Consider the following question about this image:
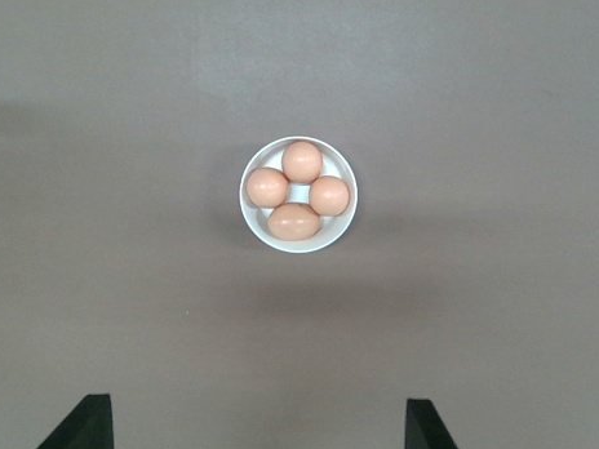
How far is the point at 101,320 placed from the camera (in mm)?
592

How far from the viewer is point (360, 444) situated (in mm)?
614

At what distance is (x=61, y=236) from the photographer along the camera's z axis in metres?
0.573

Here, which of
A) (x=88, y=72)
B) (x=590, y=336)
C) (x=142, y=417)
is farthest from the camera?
(x=142, y=417)

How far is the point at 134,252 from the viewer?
574mm

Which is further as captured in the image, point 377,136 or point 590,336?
point 590,336

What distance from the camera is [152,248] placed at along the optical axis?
1.876ft

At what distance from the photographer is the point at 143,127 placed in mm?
545

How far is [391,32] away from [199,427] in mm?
512

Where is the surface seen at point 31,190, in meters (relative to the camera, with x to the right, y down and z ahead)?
(-0.305, -0.039, 0.563)

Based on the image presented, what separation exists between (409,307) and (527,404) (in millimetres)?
190

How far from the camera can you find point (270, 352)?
593mm

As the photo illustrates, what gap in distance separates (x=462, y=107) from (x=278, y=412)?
41.3cm

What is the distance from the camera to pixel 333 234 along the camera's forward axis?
52.0cm

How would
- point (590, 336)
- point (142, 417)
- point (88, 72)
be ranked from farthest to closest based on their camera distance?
point (142, 417) → point (590, 336) → point (88, 72)

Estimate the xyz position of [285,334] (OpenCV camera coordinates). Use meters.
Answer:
(-0.016, 0.130, 0.588)

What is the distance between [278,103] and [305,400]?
1.152ft

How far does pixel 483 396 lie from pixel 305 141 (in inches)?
14.63

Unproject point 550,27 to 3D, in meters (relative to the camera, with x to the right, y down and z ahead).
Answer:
(0.257, -0.202, 0.509)

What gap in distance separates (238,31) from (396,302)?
0.345 metres

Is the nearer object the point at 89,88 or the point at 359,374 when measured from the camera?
the point at 89,88

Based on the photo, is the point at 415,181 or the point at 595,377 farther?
the point at 595,377

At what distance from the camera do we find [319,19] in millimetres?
516
